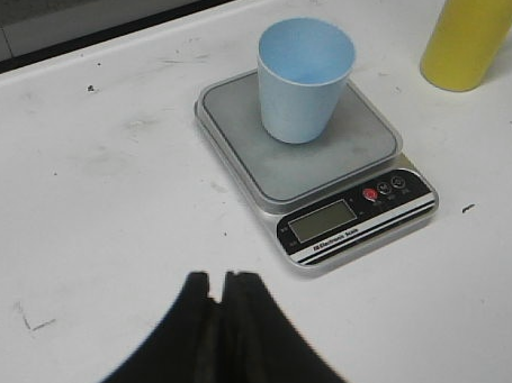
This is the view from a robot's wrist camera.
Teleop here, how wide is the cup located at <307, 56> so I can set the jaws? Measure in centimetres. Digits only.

6.4

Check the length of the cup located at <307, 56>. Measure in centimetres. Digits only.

9.8

